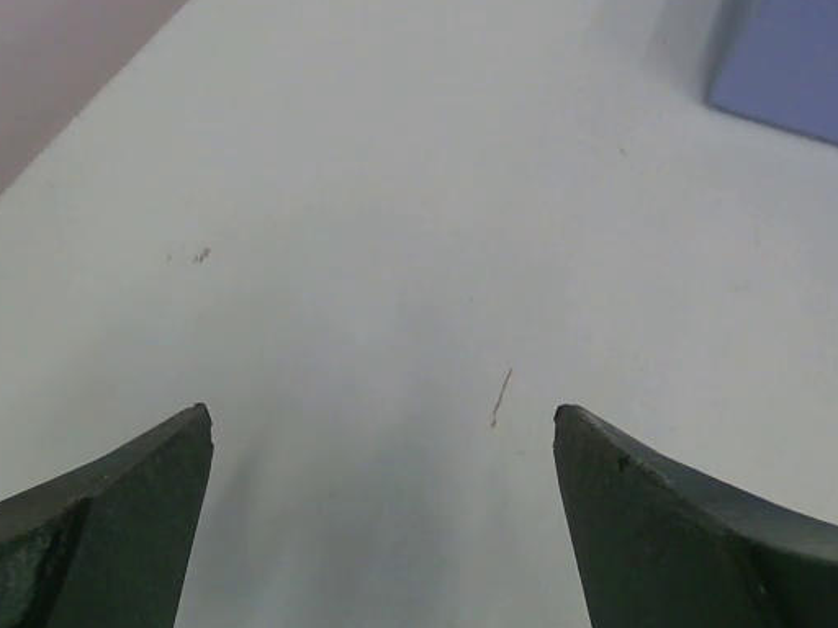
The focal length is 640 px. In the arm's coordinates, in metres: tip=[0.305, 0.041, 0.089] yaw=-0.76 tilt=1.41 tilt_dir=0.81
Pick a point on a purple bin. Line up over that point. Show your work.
Purple bin: pixel (824, 51)
Where the gripper would land: (381, 505)
Offset right in the picture ≈ 0.191 m
Offset up in the picture ≈ 0.180 m
Picture right, in the arm's axes = (cos(yaw), sin(yaw)) = (cos(-0.76), sin(-0.76)) = (0.725, -0.689)
Picture up, in the arm's axes = (-sin(yaw), cos(yaw)) = (0.689, 0.725)
Move = offset right × picture right + offset up × picture up = 0.191 × (0.725, -0.689) + 0.180 × (0.689, 0.725) = (0.262, -0.001) m
Goal = tip + move = (0.305, 0.041) + (0.262, -0.001) = (0.567, 0.040) m
Distance to move = √(0.262² + (-0.001)²) = 0.262 m
Lined up before the move (within 0.02 m)? 0.262 ≥ 0.02, so no
